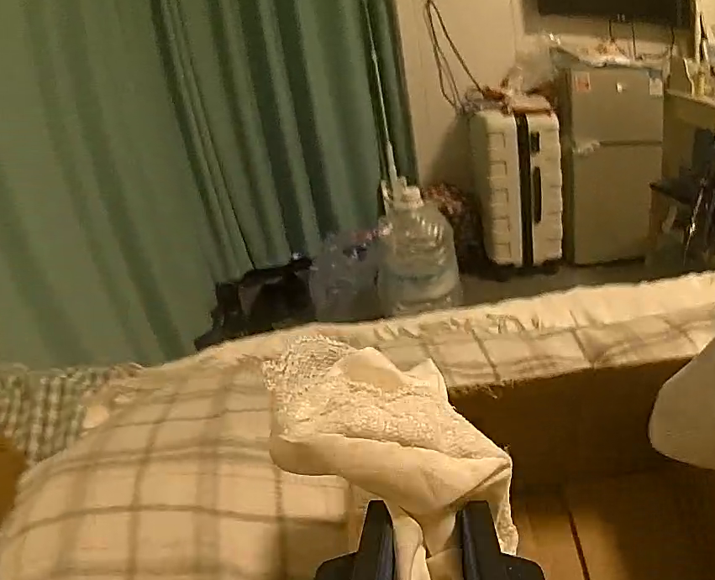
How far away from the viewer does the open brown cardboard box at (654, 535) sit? 0.25 m
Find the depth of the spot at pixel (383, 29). 1.89 m
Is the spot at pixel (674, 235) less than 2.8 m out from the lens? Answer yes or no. Yes
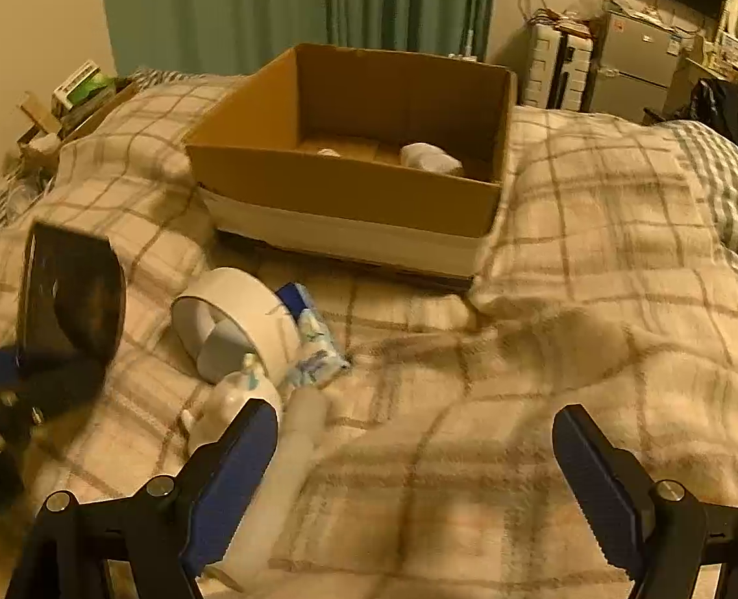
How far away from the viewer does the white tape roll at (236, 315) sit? 0.19 m
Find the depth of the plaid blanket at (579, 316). 0.18 m
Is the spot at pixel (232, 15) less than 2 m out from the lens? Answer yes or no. Yes
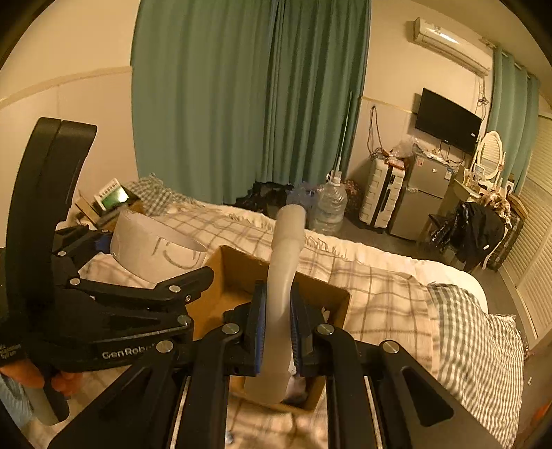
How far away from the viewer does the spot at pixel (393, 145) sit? 1.72 m
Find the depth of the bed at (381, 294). 0.37 m
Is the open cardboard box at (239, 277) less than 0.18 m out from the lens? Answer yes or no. No
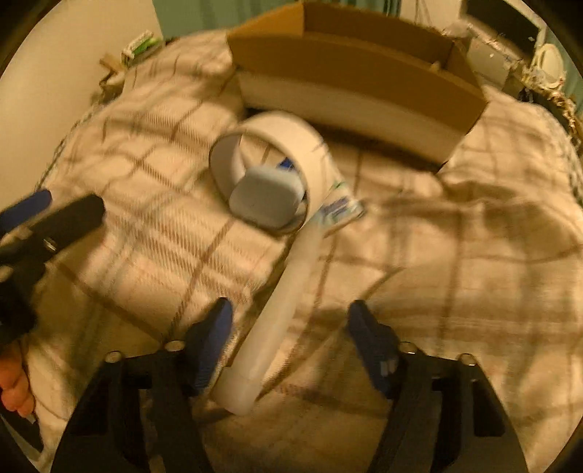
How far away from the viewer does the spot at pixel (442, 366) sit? 0.06 m
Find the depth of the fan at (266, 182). 0.16 m
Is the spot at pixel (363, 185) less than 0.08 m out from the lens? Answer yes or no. No
